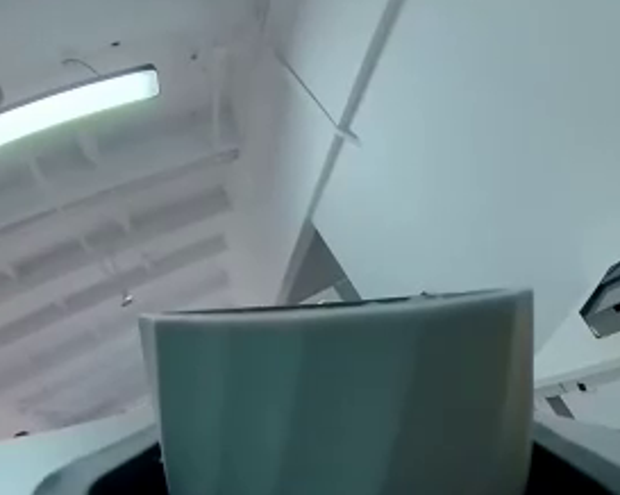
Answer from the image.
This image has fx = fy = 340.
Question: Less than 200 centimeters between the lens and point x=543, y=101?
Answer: yes

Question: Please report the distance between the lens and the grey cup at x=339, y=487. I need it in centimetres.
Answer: 7 centimeters

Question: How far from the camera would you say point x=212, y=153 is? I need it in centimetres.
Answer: 314 centimeters

